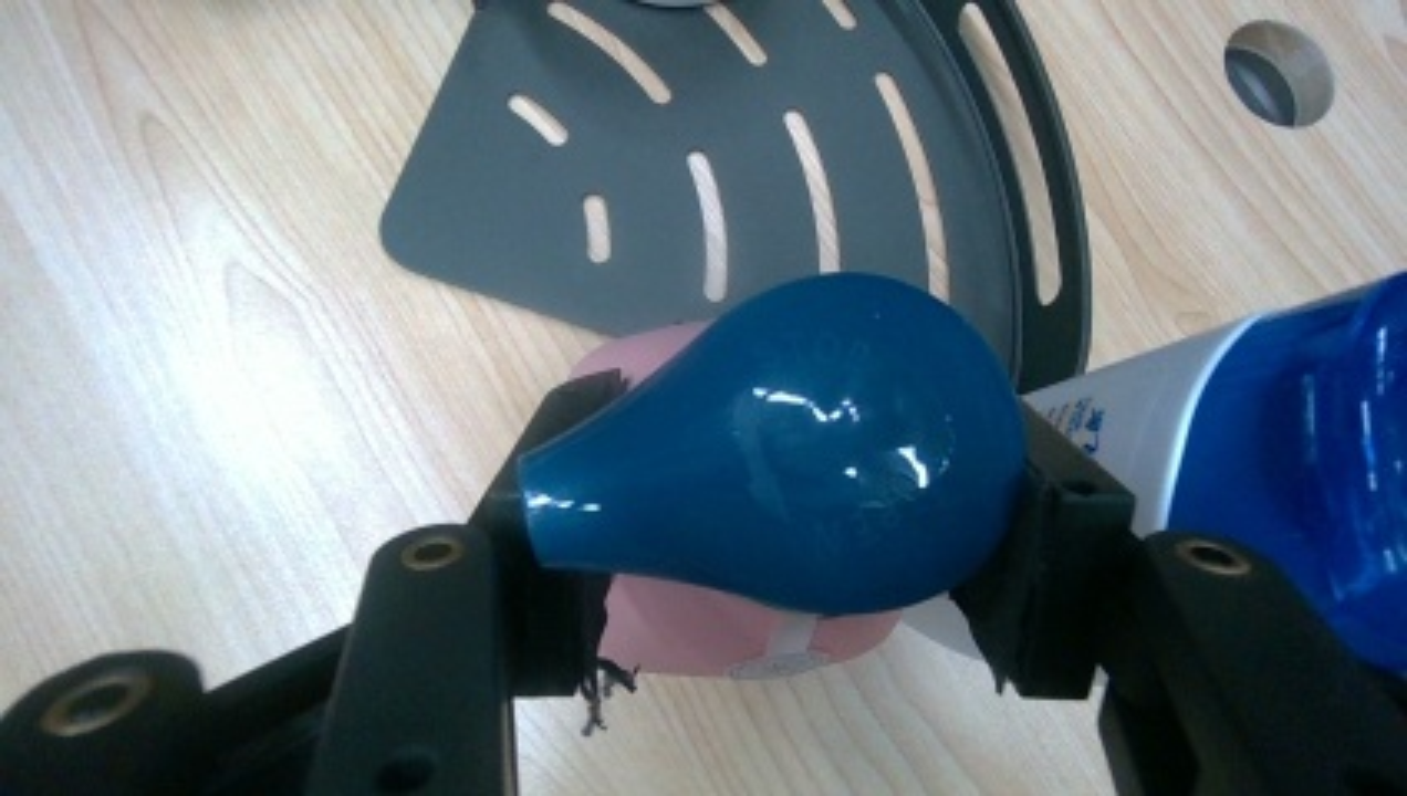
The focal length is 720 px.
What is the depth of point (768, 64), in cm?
26.4
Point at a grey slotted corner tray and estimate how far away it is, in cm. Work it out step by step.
Location: (486, 210)
Opposite edges: (396, 195), (1076, 195)
Span in pixels = 1076 - 396 = 680 px
Physical span ≈ 21.9 cm
Depth = focal length × physical span / span in pixels = 720 × 21.9 / 680 = 23.2 cm
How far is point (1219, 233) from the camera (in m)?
0.276
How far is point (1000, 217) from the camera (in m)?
0.260
